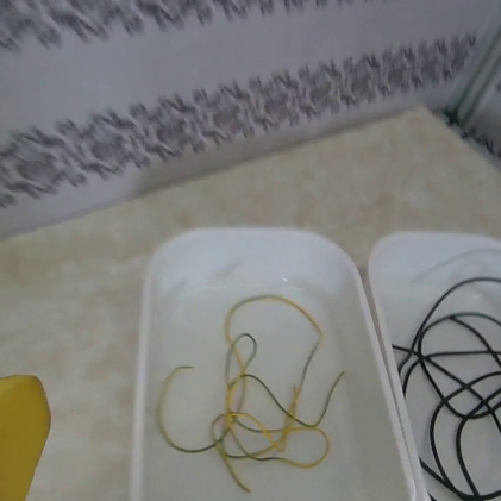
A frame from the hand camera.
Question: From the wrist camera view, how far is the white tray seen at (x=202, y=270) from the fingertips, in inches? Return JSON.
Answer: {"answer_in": 12.1}

